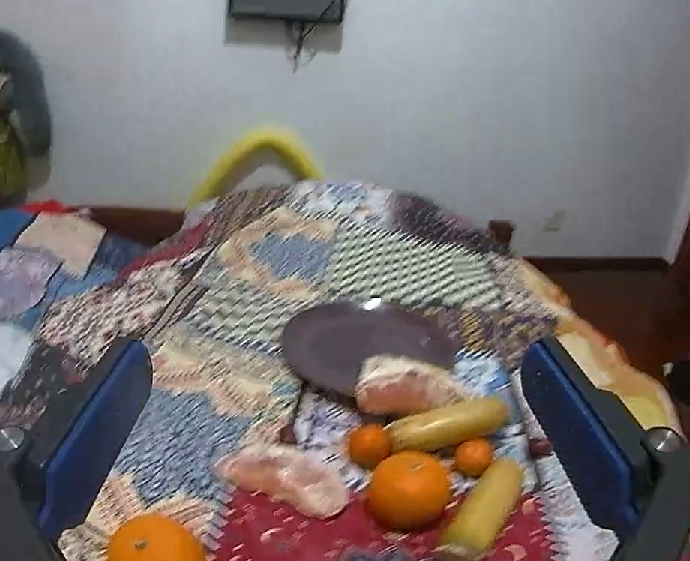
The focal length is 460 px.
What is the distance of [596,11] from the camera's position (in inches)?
56.33

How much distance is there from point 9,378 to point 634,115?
2.288 metres

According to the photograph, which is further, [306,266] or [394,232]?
[394,232]

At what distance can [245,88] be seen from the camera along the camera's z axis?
148.2cm

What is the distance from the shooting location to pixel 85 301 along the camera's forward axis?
1.608 feet

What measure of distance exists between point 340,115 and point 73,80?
102.4 centimetres

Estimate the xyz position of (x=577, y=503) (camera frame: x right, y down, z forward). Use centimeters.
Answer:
(19.0, 19.3, 31.7)

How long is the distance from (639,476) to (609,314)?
198.7cm

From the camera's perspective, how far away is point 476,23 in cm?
143.8

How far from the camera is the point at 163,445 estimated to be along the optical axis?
33.9 centimetres

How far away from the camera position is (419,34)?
4.741ft

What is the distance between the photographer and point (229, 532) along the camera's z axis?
0.284m

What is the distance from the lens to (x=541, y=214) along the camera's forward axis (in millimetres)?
1880

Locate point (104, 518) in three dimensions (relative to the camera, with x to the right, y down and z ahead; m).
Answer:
(-0.170, 0.180, 0.270)

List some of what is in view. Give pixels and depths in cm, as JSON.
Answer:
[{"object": "patterned cloth", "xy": [263, 269], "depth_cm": 64.1}, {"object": "large orange", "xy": [407, 490], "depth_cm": 29.8}, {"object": "dark plate", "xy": [338, 337], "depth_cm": 52.4}]

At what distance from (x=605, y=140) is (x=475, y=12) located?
0.831 m

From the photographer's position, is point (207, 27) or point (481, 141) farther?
point (481, 141)
